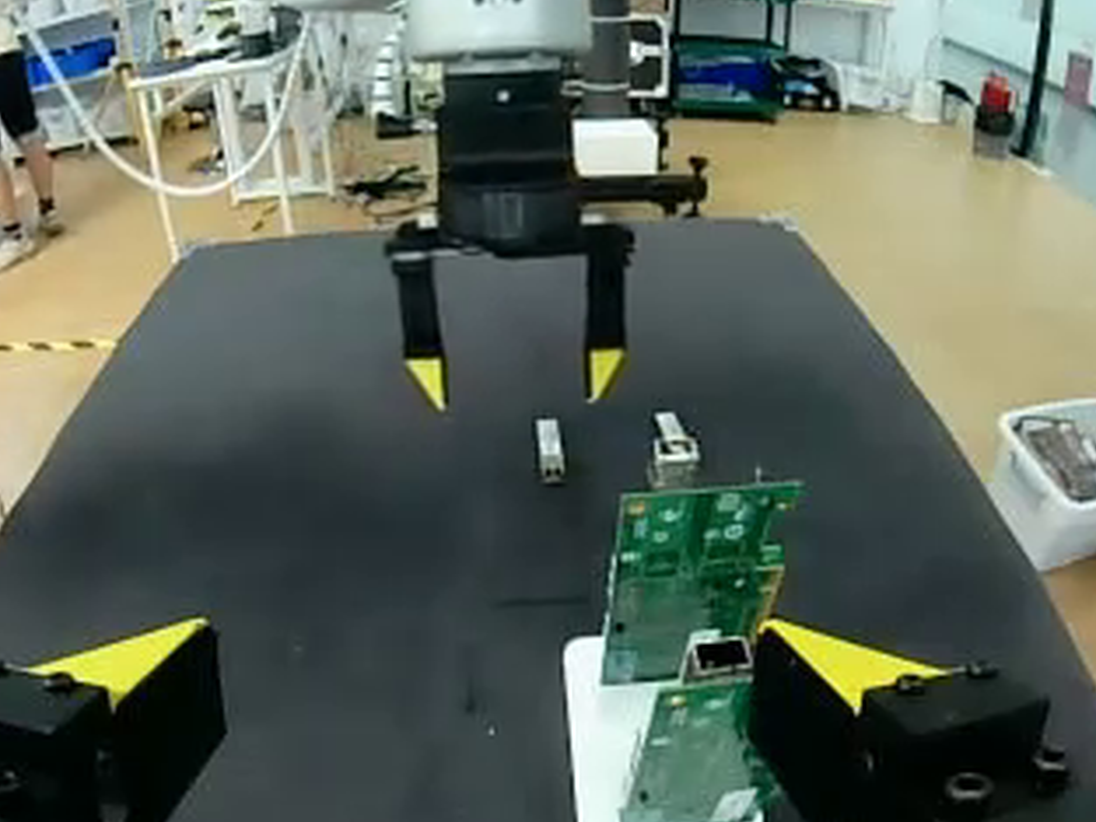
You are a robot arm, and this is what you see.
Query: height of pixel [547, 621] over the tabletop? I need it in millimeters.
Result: 0
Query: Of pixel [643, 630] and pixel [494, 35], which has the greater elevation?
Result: pixel [494, 35]
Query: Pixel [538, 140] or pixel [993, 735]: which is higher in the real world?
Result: pixel [993, 735]
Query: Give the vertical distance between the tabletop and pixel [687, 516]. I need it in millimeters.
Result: 135
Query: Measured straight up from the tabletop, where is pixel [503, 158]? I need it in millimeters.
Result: 205
